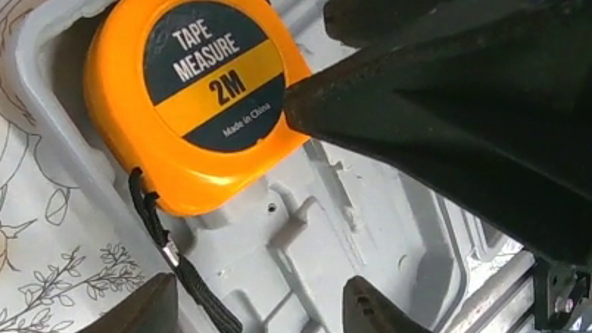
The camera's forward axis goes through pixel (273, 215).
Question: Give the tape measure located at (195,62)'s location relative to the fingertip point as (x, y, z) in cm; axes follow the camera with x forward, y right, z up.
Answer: [-0.4, -1.6, 5.7]

